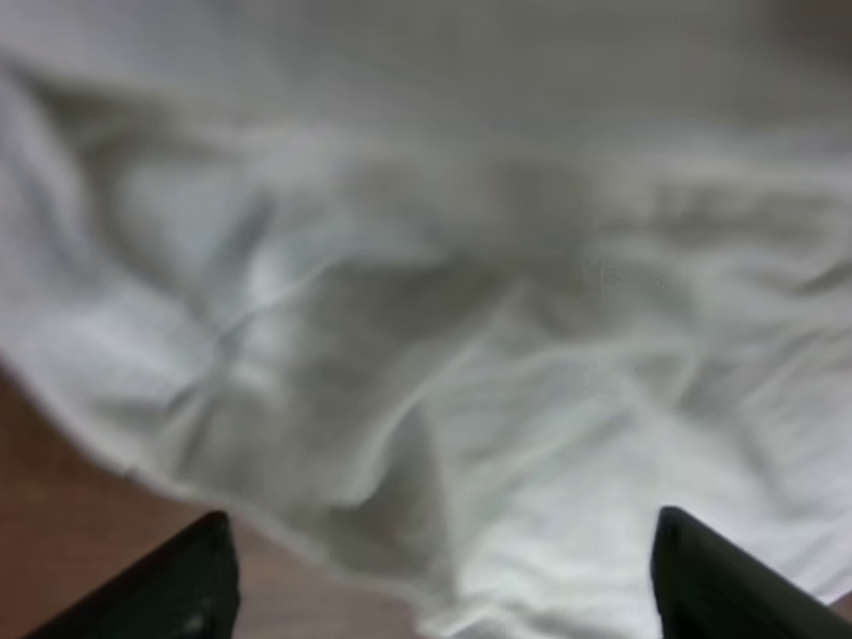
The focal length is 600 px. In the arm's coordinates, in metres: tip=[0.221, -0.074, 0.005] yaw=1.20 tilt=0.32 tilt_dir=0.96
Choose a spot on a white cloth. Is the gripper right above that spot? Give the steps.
White cloth: at (466, 330)
Spot straight below the gripper: (413, 461)
Gap right in the picture ≈ 0.009 m
Gap up in the picture ≈ 0.027 m
Picture right, in the arm's axes = (cos(yaw), sin(yaw)) = (cos(1.20), sin(1.20)) = (0.362, 0.932)
Picture up, in the arm's axes = (-sin(yaw), cos(yaw)) = (-0.932, 0.362)
Move = gap right · picture right + gap up · picture up = 0.009 · (0.362, 0.932) + 0.027 · (-0.932, 0.362) = (-0.022, 0.018) m
New position = tip + move = (0.221, -0.074) + (-0.022, 0.018) = (0.199, -0.056) m
Length of the move = √((-0.022)² + 0.018²) = 0.028 m
Lined up (within 0.02 m)? 0.028 ≥ 0.02, so no
